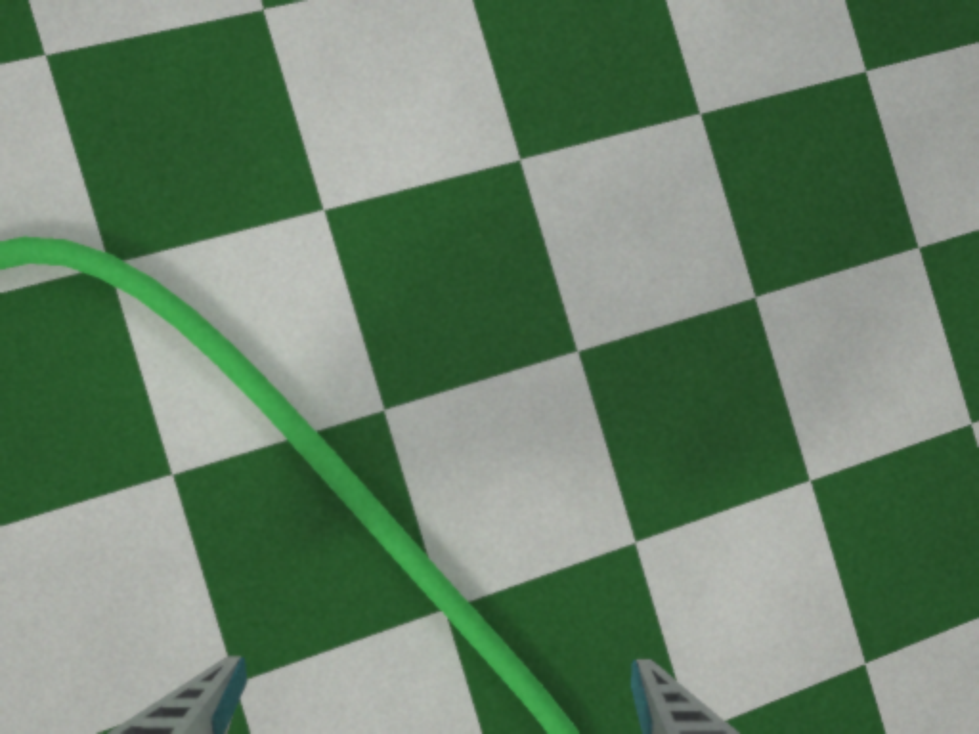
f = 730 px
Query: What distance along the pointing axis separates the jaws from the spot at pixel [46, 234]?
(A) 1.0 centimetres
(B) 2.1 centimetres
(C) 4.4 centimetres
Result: C
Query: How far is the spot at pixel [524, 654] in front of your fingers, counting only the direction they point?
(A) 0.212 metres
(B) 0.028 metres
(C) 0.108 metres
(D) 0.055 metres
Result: B
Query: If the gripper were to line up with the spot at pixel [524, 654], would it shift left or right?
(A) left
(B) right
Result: B
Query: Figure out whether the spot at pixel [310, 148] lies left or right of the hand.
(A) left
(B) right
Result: A
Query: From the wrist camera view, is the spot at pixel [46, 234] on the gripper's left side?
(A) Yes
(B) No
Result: A
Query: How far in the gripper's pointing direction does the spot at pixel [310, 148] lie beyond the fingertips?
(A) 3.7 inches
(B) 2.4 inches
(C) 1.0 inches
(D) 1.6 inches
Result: B
